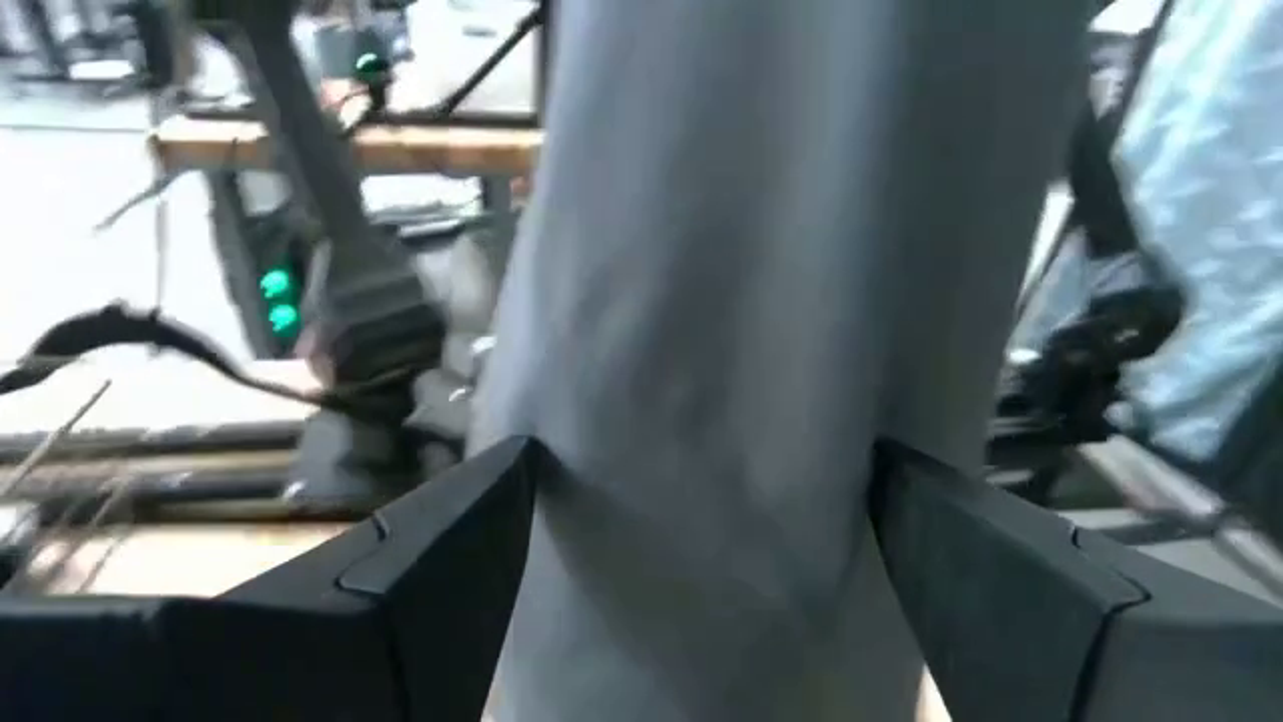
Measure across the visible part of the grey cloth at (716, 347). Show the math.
Physical size ≈ 8.8 cm
Opposite edges: (501, 304), (990, 403)
Size in pixels = √((990 − 501)² + (403 − 304)²) = 499 px
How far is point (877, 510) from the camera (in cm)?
10.2
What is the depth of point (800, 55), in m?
0.093
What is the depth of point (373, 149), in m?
1.378
